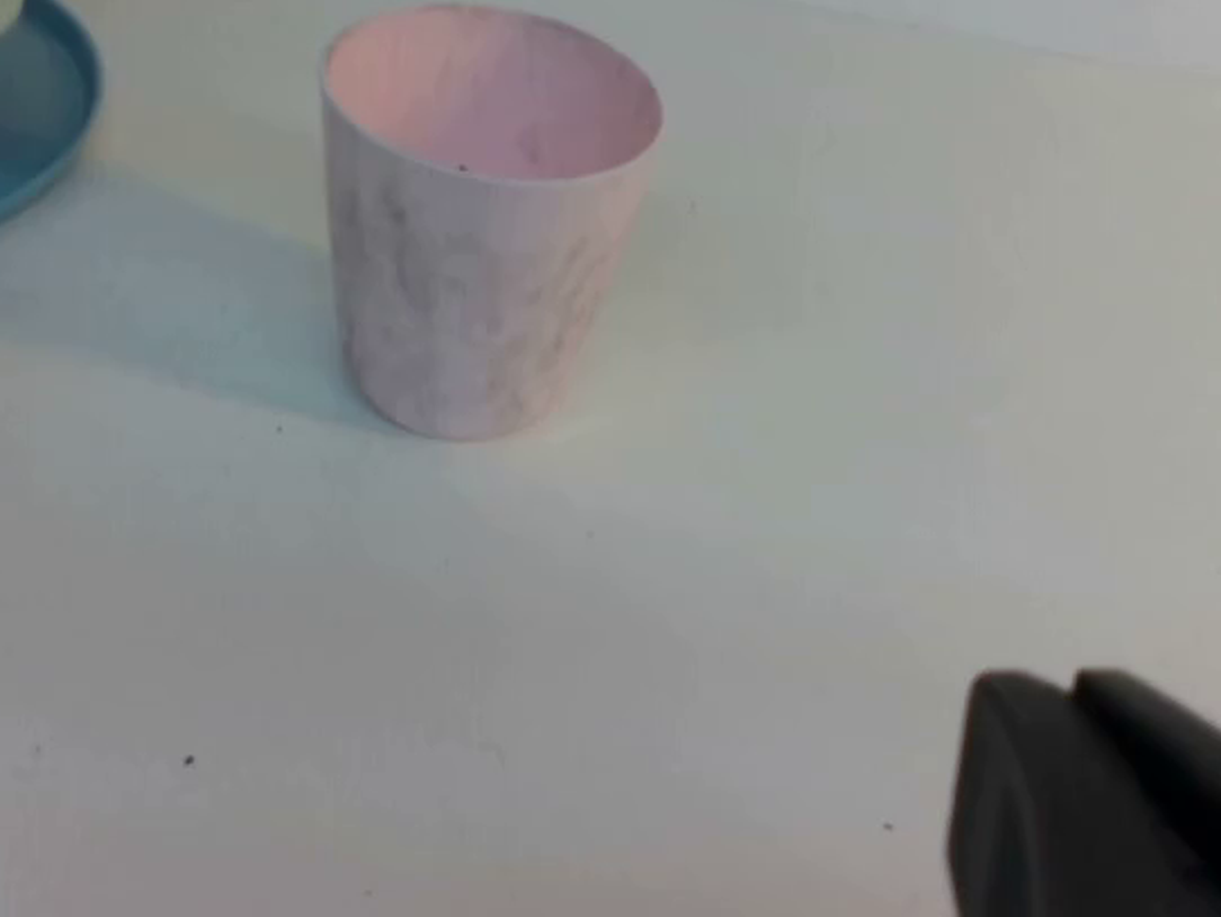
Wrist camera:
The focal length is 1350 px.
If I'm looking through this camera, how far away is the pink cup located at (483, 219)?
about 29.5 centimeters

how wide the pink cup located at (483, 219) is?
about 7.2 centimeters

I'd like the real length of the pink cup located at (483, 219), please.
about 10.9 centimeters

